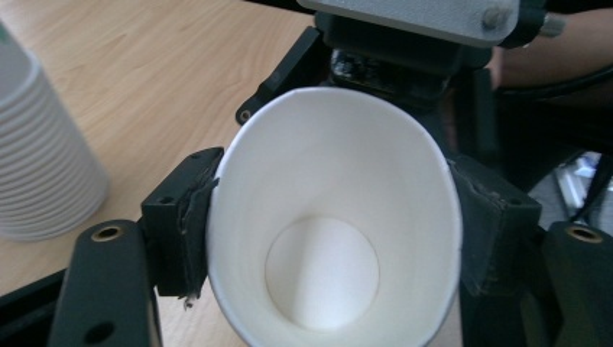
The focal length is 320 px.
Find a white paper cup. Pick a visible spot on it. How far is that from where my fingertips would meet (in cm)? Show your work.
Where the fingertips would meet: pixel (334, 179), depth ≈ 11.2 cm
White paper cup: pixel (334, 233), depth ≈ 13.1 cm
Forward = object depth − fingertip depth = 13.1 − 11.2 = 1.9 cm
Right of the fingertips ≈ 0.2 cm
Down from the fingertips ≈ 2.3 cm
Distance = √(forward² + right² + down²) = √(1.9² + 0.2² + 2.3²) = 3.0 cm
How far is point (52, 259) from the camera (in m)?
0.198
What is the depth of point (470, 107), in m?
0.124
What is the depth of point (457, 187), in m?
0.090
